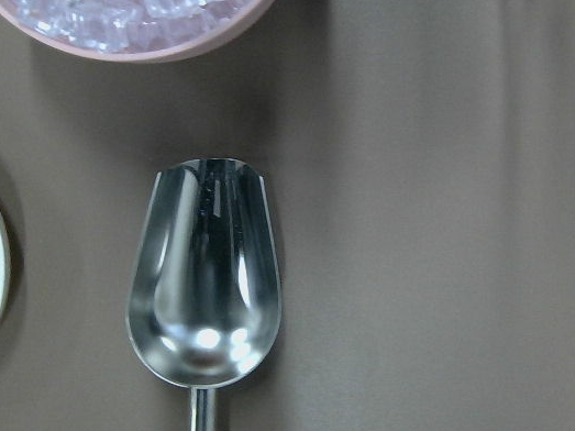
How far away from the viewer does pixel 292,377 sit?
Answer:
about 358 mm
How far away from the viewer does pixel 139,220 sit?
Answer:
about 362 mm
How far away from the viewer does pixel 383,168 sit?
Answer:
about 345 mm
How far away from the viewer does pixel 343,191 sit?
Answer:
about 348 mm
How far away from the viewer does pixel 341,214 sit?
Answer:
about 349 mm
